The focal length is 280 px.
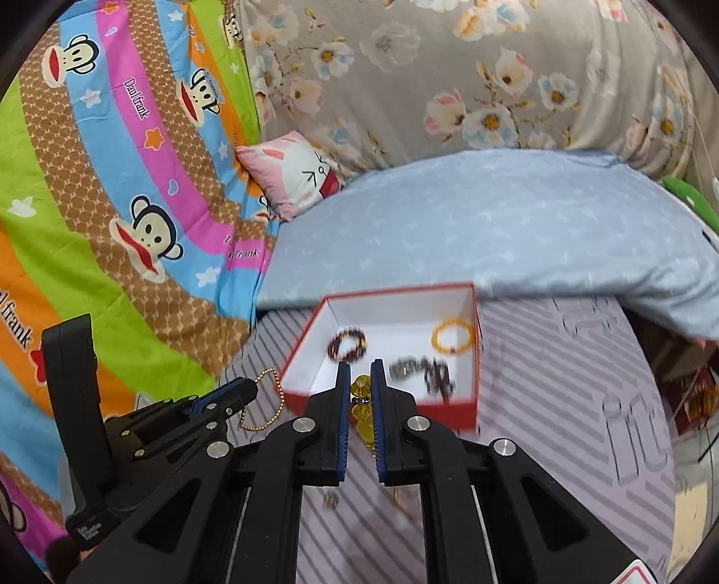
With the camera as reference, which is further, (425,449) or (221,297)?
(221,297)

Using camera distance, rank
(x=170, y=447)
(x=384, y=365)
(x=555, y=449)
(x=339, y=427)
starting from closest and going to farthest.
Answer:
(x=339, y=427), (x=170, y=447), (x=555, y=449), (x=384, y=365)

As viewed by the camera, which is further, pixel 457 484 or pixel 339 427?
pixel 339 427

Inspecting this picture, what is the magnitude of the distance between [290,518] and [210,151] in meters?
0.922

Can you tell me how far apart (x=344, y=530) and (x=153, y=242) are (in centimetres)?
63.7

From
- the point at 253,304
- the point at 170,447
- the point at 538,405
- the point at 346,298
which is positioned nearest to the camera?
the point at 170,447

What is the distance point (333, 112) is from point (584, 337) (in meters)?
1.128

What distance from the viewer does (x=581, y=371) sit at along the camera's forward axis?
0.251 metres

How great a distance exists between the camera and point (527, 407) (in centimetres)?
25.2

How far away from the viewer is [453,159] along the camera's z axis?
0.933 m

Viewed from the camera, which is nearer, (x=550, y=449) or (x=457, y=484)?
(x=457, y=484)

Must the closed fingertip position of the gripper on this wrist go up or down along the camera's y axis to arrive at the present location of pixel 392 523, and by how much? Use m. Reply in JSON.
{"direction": "down", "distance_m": 0.177}

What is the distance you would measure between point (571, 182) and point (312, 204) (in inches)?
35.67

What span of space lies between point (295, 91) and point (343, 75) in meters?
0.219

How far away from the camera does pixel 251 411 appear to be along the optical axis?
0.373 meters

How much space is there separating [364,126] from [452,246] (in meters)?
0.779

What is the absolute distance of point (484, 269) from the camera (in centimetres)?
41.1

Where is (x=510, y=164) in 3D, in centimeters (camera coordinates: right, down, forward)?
(52.5, -48.5, 79.2)

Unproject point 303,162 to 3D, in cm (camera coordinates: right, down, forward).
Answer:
(-22.2, -53.6, 95.9)

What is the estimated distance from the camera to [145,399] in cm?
32.4

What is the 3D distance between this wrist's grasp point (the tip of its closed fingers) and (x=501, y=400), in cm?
22.6

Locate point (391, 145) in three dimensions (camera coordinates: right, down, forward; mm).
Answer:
(125, -643, 1009)

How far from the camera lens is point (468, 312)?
38.0 centimetres

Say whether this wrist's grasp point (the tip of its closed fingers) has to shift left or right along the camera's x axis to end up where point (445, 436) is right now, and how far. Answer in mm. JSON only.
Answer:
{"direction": "right", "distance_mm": 22}

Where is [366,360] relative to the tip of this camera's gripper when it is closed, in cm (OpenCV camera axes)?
(0.6, 4.6, 26.2)

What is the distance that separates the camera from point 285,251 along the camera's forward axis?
722mm

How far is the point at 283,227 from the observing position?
2.977 ft
